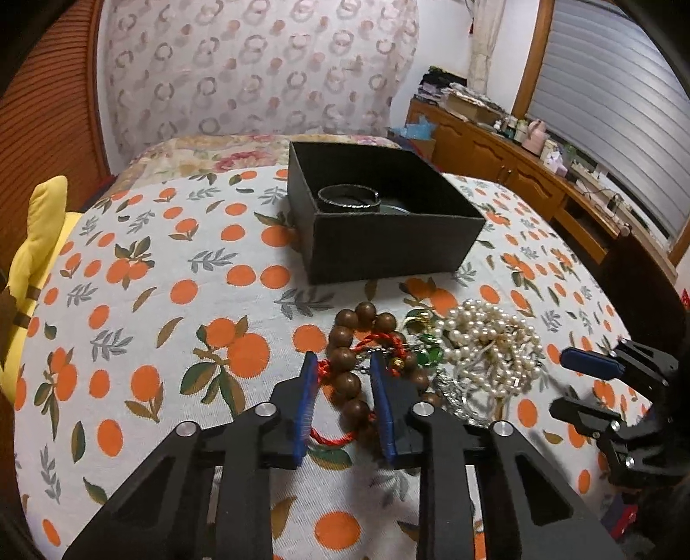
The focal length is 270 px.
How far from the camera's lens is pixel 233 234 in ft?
0.652

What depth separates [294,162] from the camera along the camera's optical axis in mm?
188

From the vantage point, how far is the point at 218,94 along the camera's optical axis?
1300 mm

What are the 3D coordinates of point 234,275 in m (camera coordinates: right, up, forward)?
(-0.076, 0.013, 0.172)

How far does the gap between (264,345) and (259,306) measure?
2.8cm

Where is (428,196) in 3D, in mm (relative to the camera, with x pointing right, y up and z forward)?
(79, 92, 231)

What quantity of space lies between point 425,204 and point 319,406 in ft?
0.661

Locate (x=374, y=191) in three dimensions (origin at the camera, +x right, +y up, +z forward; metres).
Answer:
(0.029, 0.098, 0.240)

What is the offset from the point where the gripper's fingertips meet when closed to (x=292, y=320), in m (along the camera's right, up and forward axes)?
(-0.031, 0.019, 0.027)

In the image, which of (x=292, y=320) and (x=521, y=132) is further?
(x=521, y=132)

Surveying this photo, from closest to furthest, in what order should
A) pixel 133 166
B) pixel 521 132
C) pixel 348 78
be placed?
pixel 133 166 → pixel 521 132 → pixel 348 78

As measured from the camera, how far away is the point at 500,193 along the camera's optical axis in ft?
1.255

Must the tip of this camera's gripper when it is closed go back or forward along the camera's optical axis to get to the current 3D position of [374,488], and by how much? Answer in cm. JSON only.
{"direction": "back", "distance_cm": 2.8}

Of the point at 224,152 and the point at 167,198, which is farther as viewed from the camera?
the point at 224,152

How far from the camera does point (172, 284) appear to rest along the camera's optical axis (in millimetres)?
158

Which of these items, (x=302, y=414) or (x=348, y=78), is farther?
(x=348, y=78)

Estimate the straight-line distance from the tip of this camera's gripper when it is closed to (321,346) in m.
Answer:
0.023

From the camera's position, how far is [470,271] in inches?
8.60

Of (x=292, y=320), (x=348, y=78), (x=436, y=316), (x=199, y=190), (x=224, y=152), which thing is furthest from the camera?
(x=348, y=78)

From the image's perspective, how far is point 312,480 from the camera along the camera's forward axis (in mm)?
101

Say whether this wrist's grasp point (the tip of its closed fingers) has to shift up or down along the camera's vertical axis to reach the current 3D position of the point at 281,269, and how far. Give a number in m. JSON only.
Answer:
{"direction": "up", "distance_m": 0.051}

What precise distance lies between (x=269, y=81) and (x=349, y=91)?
60.7 cm

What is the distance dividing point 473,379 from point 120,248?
296mm

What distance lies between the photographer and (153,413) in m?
0.103

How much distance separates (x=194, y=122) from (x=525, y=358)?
214.4 centimetres

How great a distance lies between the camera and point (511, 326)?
0.156m

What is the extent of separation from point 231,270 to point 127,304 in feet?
0.275
